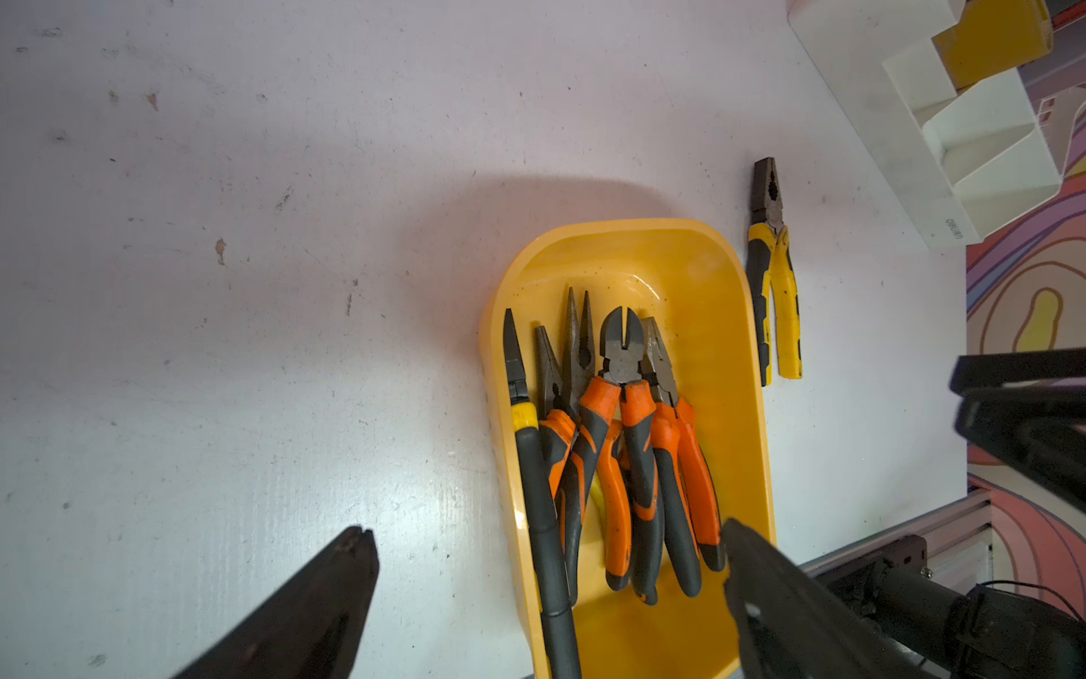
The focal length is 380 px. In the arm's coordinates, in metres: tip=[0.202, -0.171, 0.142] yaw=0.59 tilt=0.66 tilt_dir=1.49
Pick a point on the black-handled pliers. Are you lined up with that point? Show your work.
Black-handled pliers: at (538, 519)
Spot straight below the gripper: (441, 438)
Offset right in the picture ≈ 0.036 m
Offset up in the picture ≈ -0.030 m
Picture right, in the arm's axes = (cos(yaw), sin(yaw)) = (cos(0.59), sin(0.59)) = (0.831, 0.556)
Picture up, in the arm's axes = (-sin(yaw), cos(yaw)) = (-0.556, 0.831)
Move = offset right * picture right + offset up * picture up = 0.036 * (0.831, 0.556) + (-0.030) * (-0.556, 0.831) = (0.047, -0.005) m
Target = tip + move = (0.202, -0.171) + (0.047, -0.005) = (0.249, -0.176) m
Length of the move = sqrt(0.047^2 + (-0.005)^2) = 0.047 m
Lined up (within 0.02 m)? 0.047 >= 0.02, so no
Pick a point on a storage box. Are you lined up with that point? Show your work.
Storage box: at (719, 329)
Spot straight below the gripper: (441, 438)
Offset right in the picture ≈ 0.168 m
Offset up in the picture ≈ 0.058 m
Picture right, in the arm's axes = (cos(yaw), sin(yaw)) = (cos(0.59), sin(0.59)) = (0.831, 0.556)
Picture up, in the arm's axes = (-sin(yaw), cos(yaw)) = (-0.556, 0.831)
Move = offset right * picture right + offset up * picture up = 0.168 * (0.831, 0.556) + 0.058 * (-0.556, 0.831) = (0.107, 0.142) m
Target = tip + move = (0.202, -0.171) + (0.107, 0.142) = (0.309, -0.029) m
Length of the move = sqrt(0.107^2 + 0.142^2) = 0.178 m
Lined up (within 0.02 m)? 0.178 >= 0.02, so no
